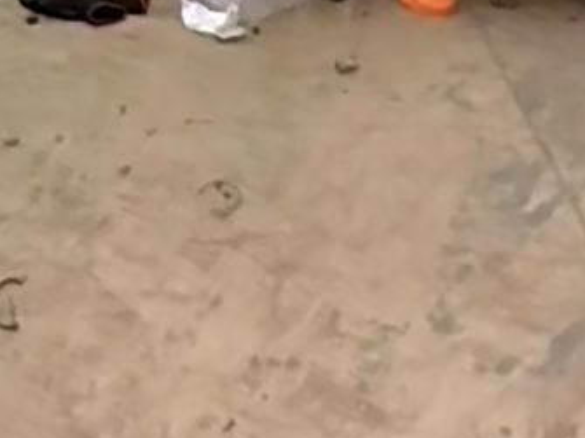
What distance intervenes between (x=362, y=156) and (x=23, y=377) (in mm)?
622

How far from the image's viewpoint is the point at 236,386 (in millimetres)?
1187

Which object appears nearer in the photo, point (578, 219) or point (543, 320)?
point (543, 320)

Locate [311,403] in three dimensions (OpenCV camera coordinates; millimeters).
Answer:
(21, 206, 1172)

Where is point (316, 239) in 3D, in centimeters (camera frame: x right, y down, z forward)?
(3.2, 2.8, 139.1)

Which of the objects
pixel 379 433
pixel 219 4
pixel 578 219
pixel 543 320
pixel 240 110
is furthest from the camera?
pixel 219 4

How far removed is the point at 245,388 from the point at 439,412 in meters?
0.22

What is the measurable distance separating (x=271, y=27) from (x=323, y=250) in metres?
0.57

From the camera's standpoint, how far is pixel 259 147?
5.163ft

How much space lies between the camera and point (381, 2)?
1.87 metres

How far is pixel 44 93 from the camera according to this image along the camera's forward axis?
63.54 inches

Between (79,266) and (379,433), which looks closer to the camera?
(379,433)

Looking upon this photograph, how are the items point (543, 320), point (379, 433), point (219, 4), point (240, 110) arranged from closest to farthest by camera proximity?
point (379, 433) → point (543, 320) → point (240, 110) → point (219, 4)

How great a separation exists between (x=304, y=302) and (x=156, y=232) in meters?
0.23

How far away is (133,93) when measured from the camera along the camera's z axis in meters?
1.64

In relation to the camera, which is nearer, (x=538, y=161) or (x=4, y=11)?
(x=538, y=161)

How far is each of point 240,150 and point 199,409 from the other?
510 mm

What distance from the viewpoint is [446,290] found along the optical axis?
1.32m

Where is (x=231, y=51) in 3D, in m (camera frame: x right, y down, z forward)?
(-0.102, -0.278, 1.752)

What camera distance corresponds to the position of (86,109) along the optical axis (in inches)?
62.28

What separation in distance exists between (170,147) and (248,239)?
9.46 inches

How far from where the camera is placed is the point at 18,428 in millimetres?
1116

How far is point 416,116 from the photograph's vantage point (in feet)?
5.34
